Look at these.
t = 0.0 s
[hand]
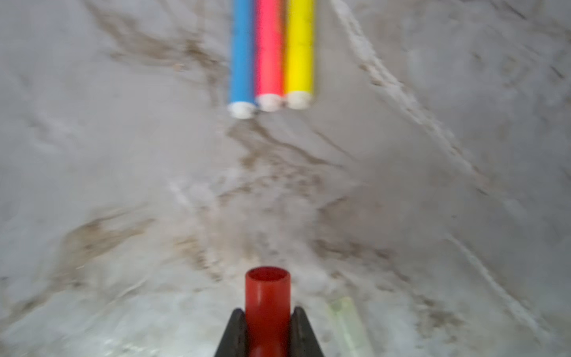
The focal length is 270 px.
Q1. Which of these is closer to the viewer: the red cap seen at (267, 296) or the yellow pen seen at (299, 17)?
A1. red cap

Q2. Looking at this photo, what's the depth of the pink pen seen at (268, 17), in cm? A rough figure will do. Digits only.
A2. 15

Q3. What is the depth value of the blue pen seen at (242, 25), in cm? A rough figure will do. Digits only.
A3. 15

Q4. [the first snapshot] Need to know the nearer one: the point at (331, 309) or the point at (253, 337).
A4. point at (253, 337)

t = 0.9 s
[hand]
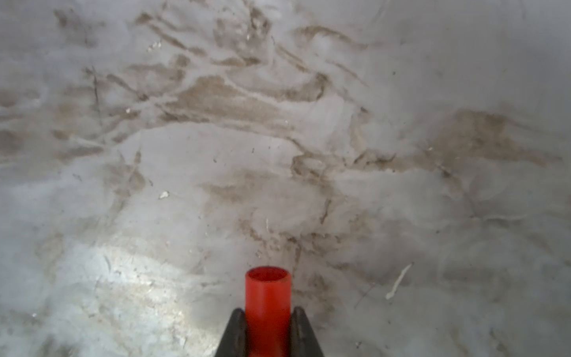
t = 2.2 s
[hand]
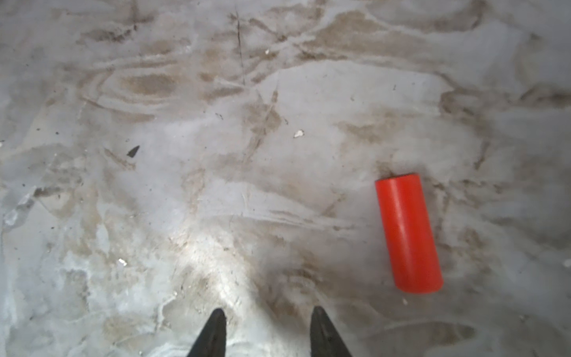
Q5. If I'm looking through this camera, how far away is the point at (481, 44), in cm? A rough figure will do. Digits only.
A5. 11

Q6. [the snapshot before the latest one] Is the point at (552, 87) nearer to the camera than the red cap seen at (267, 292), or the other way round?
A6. red cap seen at (267, 292)

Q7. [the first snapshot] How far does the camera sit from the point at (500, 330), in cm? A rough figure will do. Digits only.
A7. 15

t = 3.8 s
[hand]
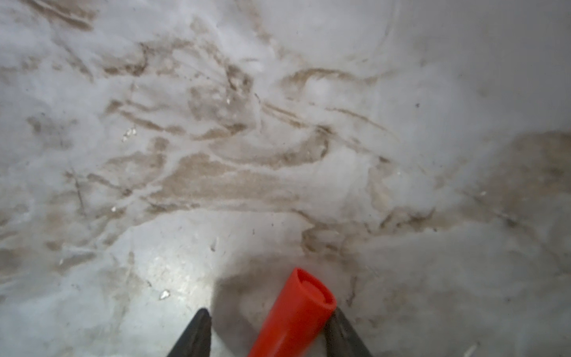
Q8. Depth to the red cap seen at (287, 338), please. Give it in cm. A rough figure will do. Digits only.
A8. 9

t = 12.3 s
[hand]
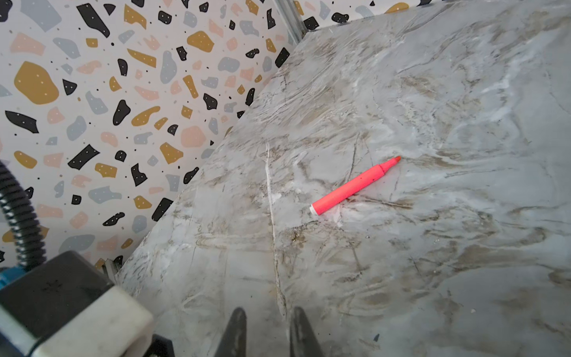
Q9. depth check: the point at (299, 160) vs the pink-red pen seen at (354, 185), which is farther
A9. point at (299, 160)

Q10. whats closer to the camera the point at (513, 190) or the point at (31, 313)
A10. point at (31, 313)

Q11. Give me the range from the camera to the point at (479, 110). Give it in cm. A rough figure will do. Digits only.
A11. 32

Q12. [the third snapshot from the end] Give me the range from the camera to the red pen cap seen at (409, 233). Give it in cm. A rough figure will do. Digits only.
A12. 10

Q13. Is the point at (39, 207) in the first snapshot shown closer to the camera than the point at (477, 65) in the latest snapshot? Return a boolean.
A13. true

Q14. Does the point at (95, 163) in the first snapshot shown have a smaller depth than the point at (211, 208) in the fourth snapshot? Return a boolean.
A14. false

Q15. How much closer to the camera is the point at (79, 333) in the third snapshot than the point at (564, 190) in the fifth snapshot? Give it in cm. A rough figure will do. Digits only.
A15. 11

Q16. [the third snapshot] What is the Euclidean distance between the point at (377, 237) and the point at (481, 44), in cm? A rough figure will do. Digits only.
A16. 8

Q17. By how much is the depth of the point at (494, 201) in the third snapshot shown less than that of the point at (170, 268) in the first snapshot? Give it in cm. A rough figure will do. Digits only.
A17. 4

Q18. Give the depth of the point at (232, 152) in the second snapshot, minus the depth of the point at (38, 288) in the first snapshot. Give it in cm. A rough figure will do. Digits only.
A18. -4

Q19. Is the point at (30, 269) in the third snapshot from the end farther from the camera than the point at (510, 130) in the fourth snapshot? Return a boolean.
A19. true

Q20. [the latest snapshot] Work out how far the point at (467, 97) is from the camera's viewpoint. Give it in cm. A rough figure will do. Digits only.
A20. 34

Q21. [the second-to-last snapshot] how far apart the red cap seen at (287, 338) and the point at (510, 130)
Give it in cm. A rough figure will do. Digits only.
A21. 10

